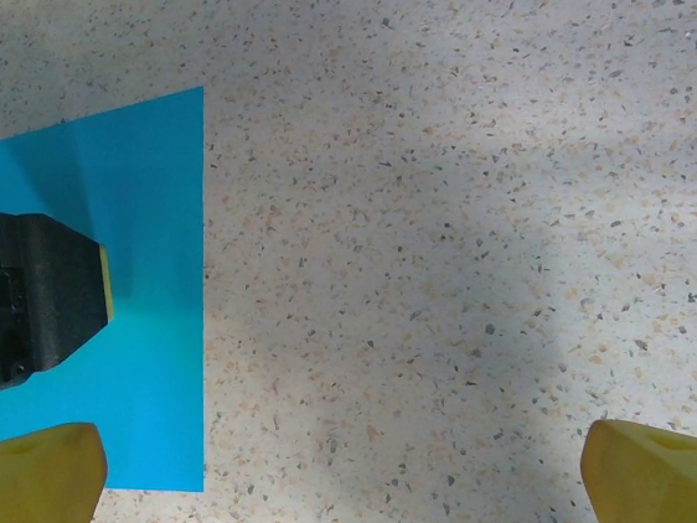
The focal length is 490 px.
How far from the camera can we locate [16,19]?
0.993 ft

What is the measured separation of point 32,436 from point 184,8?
24.7cm

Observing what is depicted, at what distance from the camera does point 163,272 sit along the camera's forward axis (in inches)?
9.21

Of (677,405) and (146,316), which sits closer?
(677,405)

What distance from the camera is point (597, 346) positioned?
173mm

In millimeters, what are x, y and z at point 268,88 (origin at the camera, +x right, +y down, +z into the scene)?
(-39, -84, 235)

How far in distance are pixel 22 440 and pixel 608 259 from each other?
0.181 m

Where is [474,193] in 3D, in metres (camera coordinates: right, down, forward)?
(0.050, -0.027, 0.196)

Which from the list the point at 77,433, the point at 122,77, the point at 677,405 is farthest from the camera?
the point at 122,77

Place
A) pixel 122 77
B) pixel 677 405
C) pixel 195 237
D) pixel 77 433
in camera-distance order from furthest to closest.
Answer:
pixel 122 77 > pixel 195 237 > pixel 677 405 > pixel 77 433

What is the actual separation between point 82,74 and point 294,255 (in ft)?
0.585

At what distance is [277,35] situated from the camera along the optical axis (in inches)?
9.39

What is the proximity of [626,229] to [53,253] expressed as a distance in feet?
0.706

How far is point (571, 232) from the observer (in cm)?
18.3

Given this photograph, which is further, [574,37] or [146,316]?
[146,316]

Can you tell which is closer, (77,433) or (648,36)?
(77,433)

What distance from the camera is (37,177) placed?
0.272 metres

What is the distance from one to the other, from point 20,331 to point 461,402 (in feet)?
0.544

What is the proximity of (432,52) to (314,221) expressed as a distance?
9.0cm

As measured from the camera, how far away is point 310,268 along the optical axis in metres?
0.211

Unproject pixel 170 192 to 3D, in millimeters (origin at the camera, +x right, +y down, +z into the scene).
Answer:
(-89, -35, 241)

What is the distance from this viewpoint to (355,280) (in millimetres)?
204

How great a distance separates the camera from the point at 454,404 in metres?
0.184
